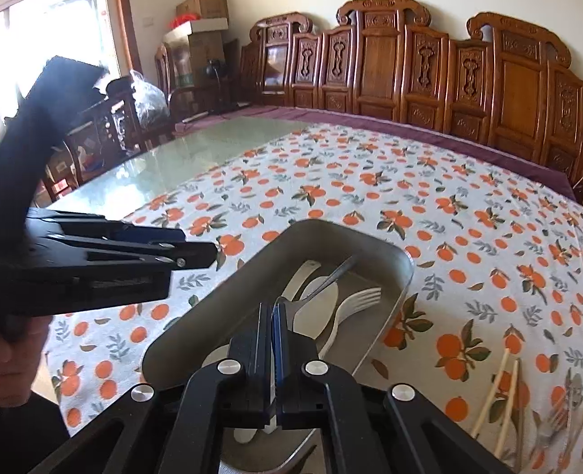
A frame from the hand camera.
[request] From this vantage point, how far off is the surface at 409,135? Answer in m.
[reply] 0.998m
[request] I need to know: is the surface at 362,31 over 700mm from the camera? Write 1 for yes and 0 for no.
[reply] 1
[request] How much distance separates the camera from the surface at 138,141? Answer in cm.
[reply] 124.4cm
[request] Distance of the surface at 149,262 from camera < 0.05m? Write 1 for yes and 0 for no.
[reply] 0
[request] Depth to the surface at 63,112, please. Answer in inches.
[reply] 2.8in
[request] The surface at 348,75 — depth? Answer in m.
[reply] 1.268m
